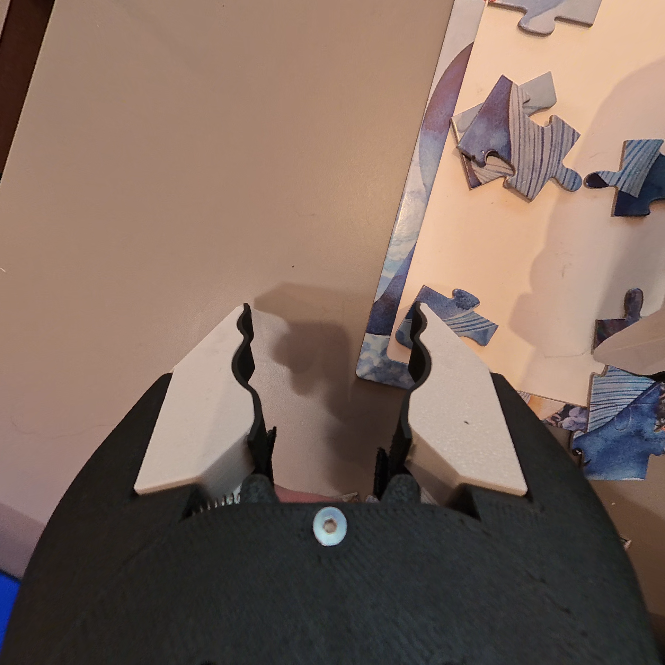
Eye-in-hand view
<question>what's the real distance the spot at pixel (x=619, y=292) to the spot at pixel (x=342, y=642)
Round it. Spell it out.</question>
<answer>Eight inches.</answer>
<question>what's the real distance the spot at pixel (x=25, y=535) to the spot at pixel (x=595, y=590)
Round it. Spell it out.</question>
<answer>Twelve inches.</answer>
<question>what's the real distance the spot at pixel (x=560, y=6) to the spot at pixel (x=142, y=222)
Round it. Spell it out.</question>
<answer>Nine inches.</answer>
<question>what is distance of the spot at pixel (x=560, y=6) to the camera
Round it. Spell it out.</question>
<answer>Five inches.</answer>
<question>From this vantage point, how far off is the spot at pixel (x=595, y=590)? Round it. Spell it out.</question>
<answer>Two inches.</answer>
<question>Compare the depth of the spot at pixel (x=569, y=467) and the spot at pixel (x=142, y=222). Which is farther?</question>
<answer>The spot at pixel (x=142, y=222).</answer>
